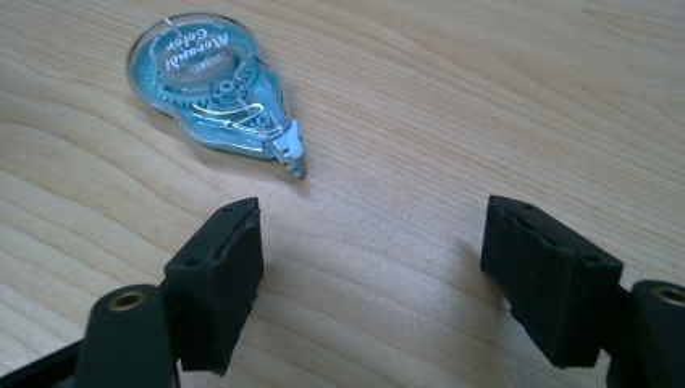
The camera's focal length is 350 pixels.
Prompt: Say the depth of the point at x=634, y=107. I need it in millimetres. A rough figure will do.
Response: 140 mm

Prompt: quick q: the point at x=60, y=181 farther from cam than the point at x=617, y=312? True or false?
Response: True

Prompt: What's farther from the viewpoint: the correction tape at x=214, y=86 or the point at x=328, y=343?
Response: The correction tape at x=214, y=86

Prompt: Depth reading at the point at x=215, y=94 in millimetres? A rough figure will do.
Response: 128 mm

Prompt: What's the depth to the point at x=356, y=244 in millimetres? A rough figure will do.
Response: 111 mm

